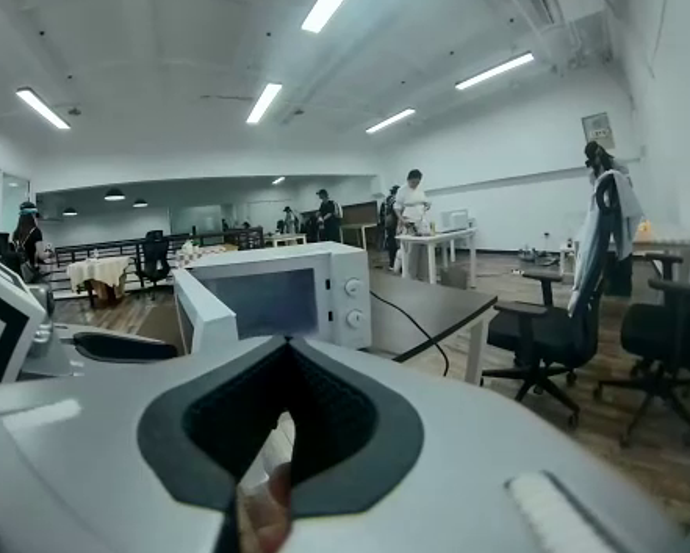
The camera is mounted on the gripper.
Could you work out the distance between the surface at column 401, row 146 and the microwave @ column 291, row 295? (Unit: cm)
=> 616
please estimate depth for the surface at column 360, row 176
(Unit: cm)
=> 596
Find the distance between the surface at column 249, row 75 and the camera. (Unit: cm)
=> 280
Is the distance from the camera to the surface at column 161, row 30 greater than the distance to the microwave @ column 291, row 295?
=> Yes.
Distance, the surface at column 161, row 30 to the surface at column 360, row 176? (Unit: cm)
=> 532
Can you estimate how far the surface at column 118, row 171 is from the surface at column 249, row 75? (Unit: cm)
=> 310
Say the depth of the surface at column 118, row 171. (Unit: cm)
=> 283
